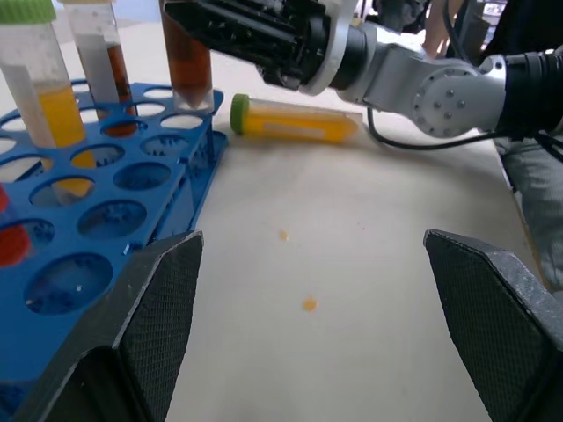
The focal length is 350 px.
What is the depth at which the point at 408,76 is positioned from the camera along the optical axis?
10.25 inches

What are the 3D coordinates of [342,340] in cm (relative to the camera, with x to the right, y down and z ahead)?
(2.8, 5.9, 15.6)

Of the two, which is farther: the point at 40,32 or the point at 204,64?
the point at 204,64

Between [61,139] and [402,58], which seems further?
[402,58]

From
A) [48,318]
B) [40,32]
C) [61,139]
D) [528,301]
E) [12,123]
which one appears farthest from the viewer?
[12,123]

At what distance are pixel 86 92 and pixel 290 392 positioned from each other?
0.821 feet

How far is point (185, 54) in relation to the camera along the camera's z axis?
0.750 ft

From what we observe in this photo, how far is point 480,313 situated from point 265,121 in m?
0.261

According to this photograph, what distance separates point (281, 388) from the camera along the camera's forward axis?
0.137 m

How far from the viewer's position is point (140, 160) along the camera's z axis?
188 millimetres

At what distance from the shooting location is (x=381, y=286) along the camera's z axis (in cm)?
18.3

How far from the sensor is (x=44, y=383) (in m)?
0.051

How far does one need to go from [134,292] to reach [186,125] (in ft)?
0.653

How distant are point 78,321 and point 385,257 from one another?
170 millimetres

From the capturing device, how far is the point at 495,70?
0.254 metres

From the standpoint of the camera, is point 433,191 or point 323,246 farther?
point 433,191

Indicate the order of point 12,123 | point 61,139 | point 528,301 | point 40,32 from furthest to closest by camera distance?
point 12,123 → point 61,139 → point 40,32 → point 528,301

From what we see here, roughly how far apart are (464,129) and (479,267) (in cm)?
24.0

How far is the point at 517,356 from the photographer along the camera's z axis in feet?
0.206

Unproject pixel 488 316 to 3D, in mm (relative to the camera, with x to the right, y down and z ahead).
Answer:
(43, 22, 71)

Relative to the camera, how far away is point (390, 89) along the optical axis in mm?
269

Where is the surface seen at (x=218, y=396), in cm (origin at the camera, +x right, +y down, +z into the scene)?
(-2.4, 7.2, 13.3)

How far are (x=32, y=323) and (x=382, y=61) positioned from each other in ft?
0.857
